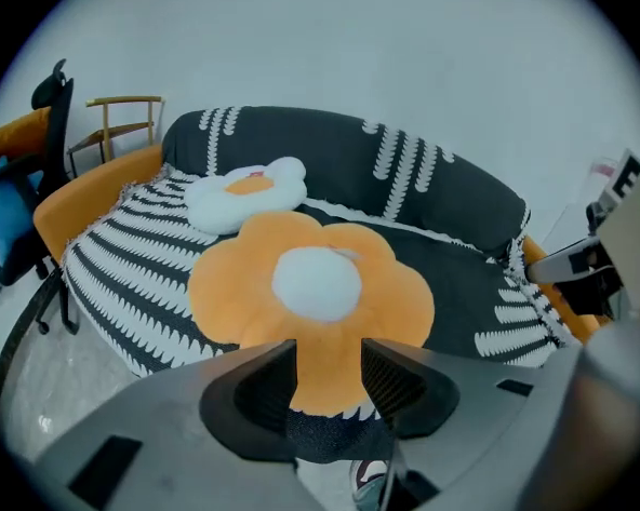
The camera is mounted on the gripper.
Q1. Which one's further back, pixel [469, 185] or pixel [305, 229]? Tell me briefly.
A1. Pixel [469, 185], by depth.

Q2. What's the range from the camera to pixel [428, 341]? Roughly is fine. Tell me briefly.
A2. I'd say 19 centimeters.

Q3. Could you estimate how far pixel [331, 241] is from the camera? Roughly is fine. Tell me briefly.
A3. Roughly 26 centimeters.

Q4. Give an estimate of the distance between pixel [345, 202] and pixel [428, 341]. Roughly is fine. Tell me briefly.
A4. The distance is about 43 centimeters.

